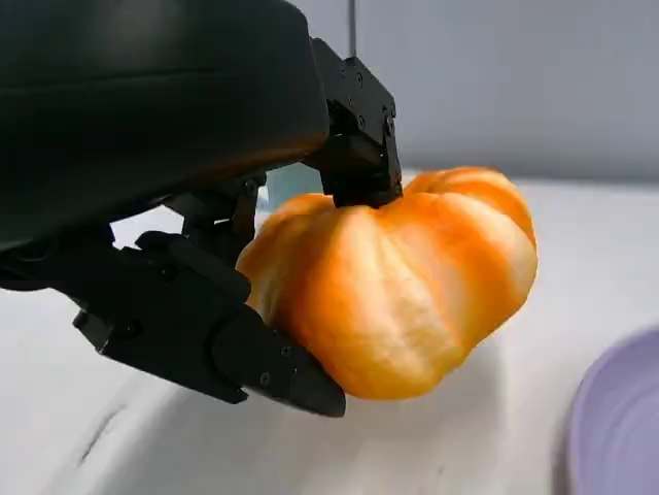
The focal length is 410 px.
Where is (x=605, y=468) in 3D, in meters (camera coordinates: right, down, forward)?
(0.104, 0.084, 0.153)

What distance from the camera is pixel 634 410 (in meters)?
0.174

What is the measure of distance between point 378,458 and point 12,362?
0.208m

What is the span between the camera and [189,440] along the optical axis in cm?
17.9

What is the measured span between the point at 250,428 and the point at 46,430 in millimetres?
97

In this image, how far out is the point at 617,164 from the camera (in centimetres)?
38.0

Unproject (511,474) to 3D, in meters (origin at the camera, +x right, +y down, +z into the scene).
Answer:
(0.070, 0.090, 0.159)

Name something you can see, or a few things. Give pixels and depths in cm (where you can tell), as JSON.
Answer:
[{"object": "bread", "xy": [401, 289]}, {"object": "plate", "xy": [621, 432], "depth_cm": 16.6}]

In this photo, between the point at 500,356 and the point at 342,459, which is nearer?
the point at 342,459

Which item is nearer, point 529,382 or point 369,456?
point 369,456

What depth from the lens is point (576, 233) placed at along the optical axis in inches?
12.27

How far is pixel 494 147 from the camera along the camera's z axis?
40.8cm

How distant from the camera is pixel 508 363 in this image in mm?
206

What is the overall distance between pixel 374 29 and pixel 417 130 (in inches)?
4.28

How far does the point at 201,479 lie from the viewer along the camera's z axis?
6.45 inches

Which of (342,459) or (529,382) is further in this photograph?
(529,382)

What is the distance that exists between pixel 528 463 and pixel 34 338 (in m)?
0.271

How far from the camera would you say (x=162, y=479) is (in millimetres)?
165
